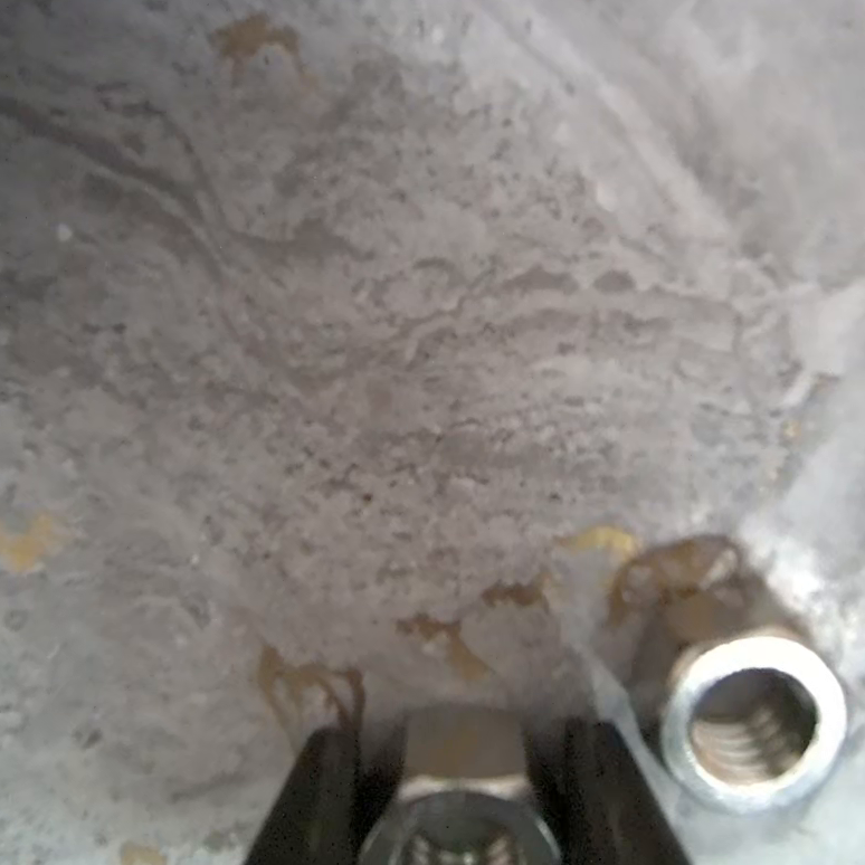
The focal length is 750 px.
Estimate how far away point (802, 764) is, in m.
0.089
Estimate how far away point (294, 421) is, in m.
0.086
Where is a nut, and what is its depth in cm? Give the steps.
Location: (737, 694)
Opposite edges: (658, 608), (811, 794)
Apparent span = √((811 − 658)² + (794 − 608)²) = 241 px
Actual span ≈ 2.8 cm
Distance = focal length × actual span ÷ apparent span = 750 × 2.8 ÷ 241 = 8.7 cm
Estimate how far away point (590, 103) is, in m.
0.080
